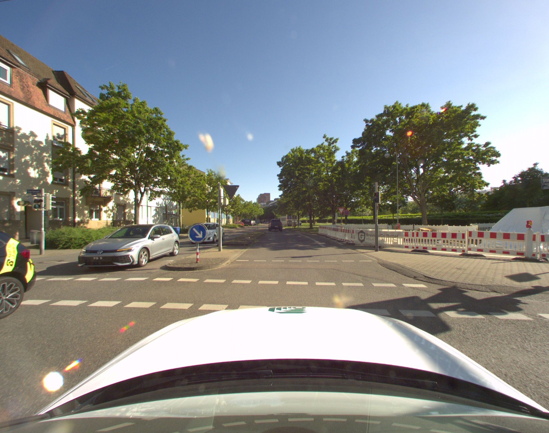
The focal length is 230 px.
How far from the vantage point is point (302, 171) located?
1123 inches

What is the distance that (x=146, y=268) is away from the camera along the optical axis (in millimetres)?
7381

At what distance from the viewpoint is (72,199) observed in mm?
23568

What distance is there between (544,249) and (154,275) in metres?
16.6

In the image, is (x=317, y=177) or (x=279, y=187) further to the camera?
(x=279, y=187)

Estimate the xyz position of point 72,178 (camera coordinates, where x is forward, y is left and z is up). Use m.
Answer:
(23.65, 19.90, 3.72)

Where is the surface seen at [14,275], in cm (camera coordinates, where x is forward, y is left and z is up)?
(402, 432, -98)

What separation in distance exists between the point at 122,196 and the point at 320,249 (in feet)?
95.5

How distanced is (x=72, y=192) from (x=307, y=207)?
2967cm

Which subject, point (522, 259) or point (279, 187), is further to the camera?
point (279, 187)

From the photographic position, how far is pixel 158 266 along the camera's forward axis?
779 cm

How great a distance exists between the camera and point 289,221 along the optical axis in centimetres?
5755

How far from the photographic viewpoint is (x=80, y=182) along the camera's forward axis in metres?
24.4

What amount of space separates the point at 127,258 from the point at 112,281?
154 centimetres

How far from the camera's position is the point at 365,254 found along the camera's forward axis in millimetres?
10313

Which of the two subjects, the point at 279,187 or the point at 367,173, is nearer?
the point at 367,173

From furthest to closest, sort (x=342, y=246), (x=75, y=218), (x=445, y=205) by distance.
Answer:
(x=445, y=205) > (x=75, y=218) > (x=342, y=246)

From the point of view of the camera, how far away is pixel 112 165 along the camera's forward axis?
17.5 m

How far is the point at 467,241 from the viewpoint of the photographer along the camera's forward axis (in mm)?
16005

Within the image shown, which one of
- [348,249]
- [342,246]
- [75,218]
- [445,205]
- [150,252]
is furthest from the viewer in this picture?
[445,205]

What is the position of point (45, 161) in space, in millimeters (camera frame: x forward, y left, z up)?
(21184, 20025, 4798)

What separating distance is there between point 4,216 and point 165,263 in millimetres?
19171

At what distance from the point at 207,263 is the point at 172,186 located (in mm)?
21654
